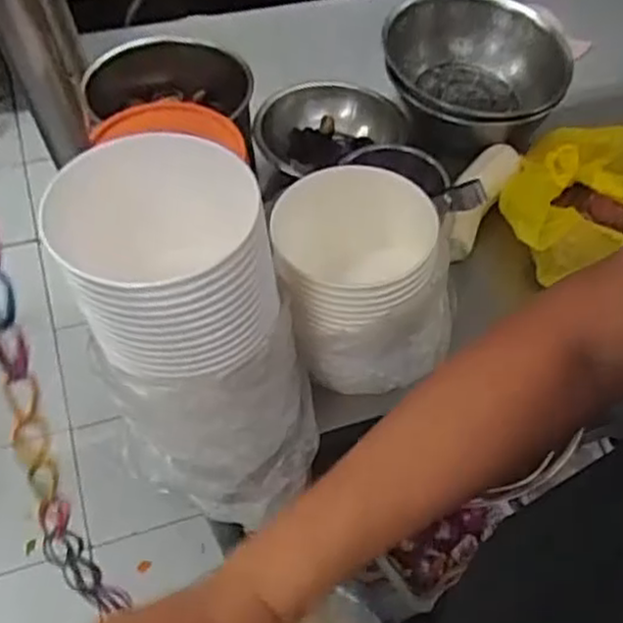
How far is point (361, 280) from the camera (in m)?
0.58
